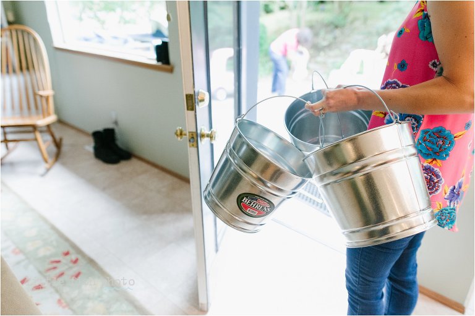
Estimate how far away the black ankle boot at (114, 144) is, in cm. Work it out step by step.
Edge pixels: (104, 128), (126, 160)
True size ≈ 29.5 cm
Size in pixels = √((126 - 104)² + (160 - 128)²) = 39 px
Focal length ≈ 320 px
Depth = focal length · true size / size in pixels = 320 · 29.5 / 39 = 242.1 cm
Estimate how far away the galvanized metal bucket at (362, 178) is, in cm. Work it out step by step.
Edge pixels: (370, 90), (436, 221)
True size ≈ 28.3 cm
Size in pixels = √((436 - 370)² + (221 - 90)²) = 147 px
Depth = focal length · true size / size in pixels = 320 · 28.3 / 147 = 61.6 cm
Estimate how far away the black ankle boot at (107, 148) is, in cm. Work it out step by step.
Edge pixels: (105, 129), (105, 163)
True size ≈ 25.6 cm
Size in pixels = 163 - 129 = 34 px
Depth = focal length · true size / size in pixels = 320 · 25.6 / 34 = 240.9 cm
